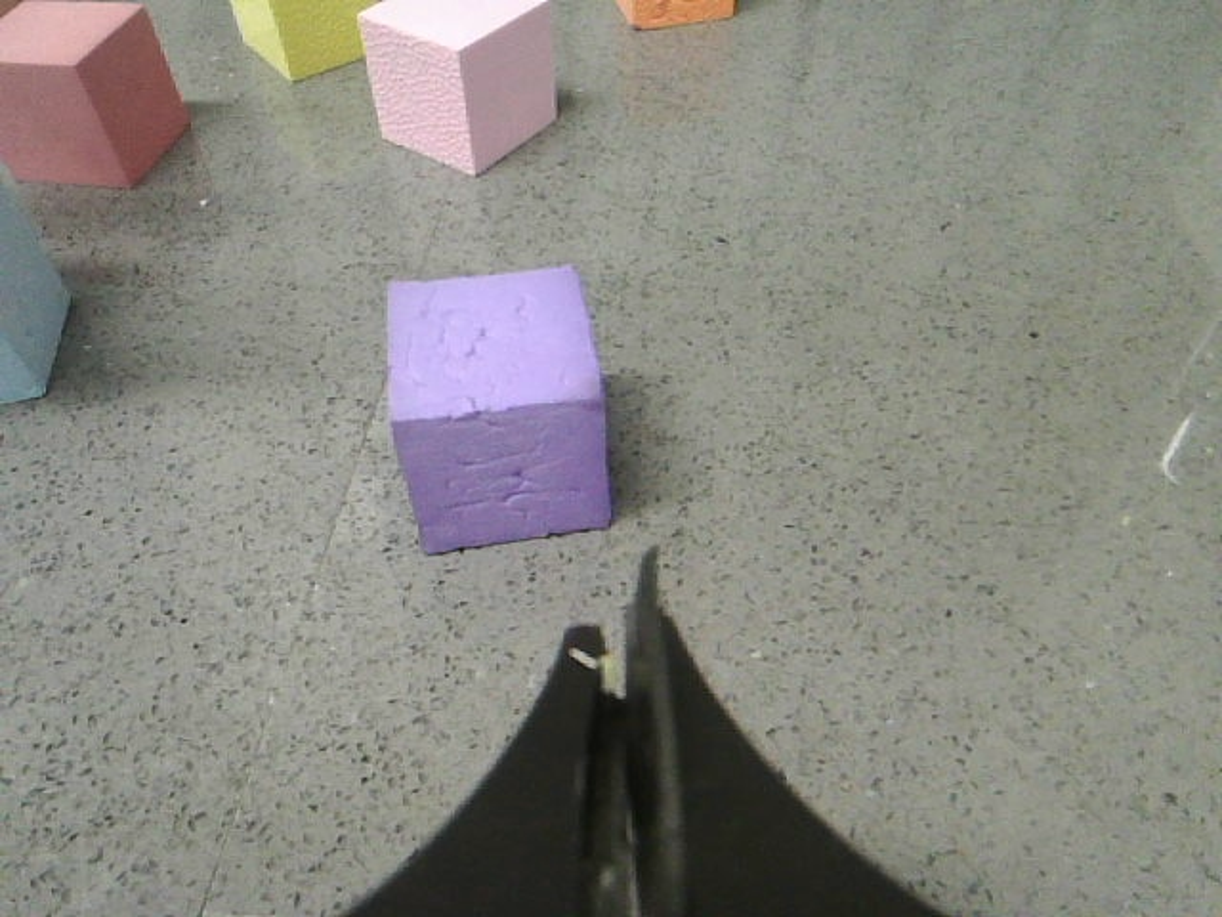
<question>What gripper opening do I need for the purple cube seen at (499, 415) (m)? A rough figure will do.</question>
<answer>0.06</answer>
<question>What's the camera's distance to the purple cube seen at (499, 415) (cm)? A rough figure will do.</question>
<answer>25</answer>
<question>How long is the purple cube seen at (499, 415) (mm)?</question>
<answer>80</answer>
